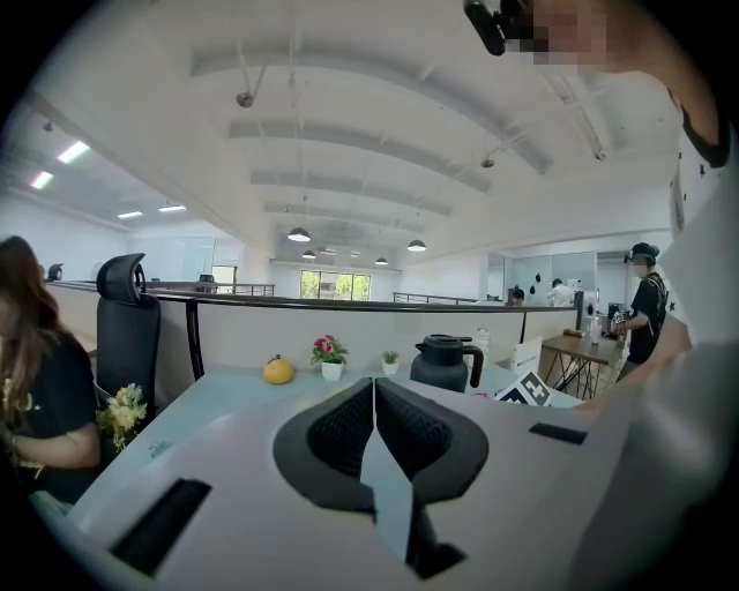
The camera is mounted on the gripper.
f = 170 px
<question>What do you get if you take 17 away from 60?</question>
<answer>43</answer>
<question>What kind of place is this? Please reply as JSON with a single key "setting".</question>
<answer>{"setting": "office"}</answer>
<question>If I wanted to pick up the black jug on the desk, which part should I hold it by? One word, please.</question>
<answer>Handle</answer>
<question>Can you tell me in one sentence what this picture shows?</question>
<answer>A fisheye view from a gripper over a desk in a bright, open office, with a few objects on the desk and several people around the room.</answer>
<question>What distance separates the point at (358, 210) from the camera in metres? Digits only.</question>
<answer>4.961</answer>
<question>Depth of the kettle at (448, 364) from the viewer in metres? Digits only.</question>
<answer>0.347</answer>
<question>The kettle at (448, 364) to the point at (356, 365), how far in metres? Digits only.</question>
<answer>0.399</answer>
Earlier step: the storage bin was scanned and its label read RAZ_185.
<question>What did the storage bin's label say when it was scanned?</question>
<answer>It read RAZ_185.</answer>
